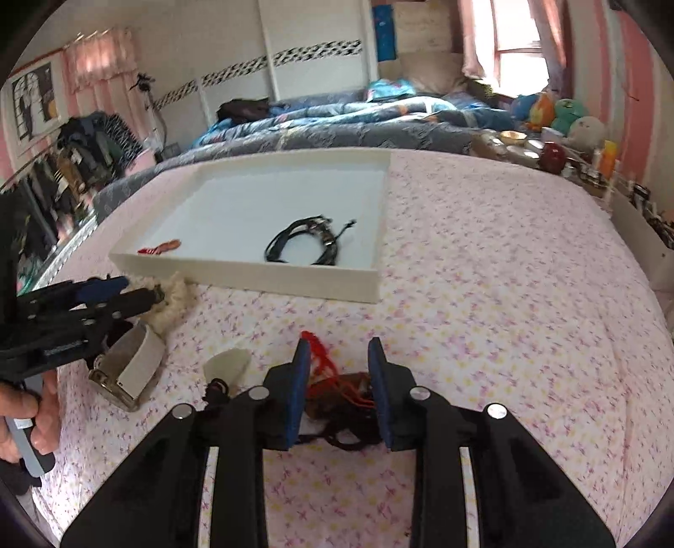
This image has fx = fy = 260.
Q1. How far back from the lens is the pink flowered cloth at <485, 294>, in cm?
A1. 18.6

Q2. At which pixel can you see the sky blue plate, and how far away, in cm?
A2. Not in the image.

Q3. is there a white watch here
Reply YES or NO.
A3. YES.

